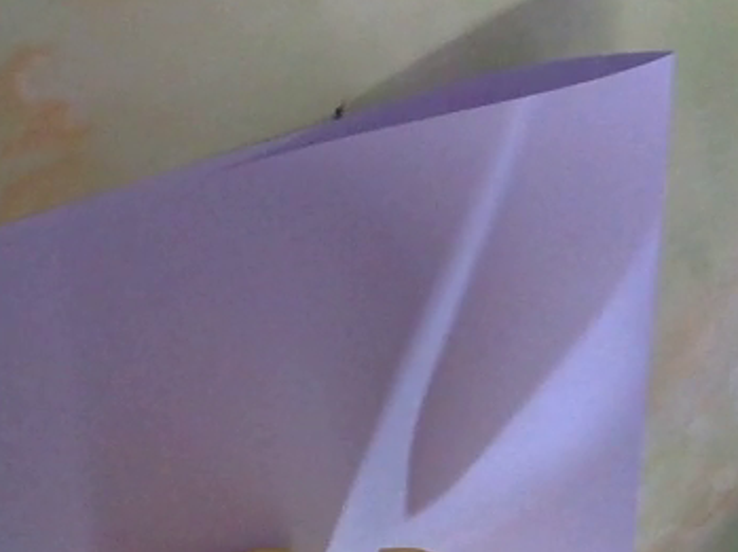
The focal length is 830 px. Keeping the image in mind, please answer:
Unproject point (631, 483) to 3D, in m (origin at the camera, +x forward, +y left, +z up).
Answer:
(0.120, -0.037, -0.029)

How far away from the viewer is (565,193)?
0.090m

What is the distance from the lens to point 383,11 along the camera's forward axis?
0.075 metres

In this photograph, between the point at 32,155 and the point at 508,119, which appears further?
the point at 508,119

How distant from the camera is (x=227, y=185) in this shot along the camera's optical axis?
7.0 cm

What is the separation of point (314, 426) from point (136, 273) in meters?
0.026

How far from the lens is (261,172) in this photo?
0.071 metres

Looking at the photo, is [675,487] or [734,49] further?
[675,487]

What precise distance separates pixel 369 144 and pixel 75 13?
2.7 centimetres

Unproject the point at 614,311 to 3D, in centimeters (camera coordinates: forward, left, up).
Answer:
(10.3, -3.0, -0.4)

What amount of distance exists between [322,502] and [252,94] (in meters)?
0.044

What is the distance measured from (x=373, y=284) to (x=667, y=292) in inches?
2.04

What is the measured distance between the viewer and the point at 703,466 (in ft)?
0.453

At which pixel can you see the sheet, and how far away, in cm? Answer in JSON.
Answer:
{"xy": [178, 364], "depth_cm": 7.4}

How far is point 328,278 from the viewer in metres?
0.079

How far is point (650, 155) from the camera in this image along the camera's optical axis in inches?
3.73

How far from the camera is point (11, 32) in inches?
2.28
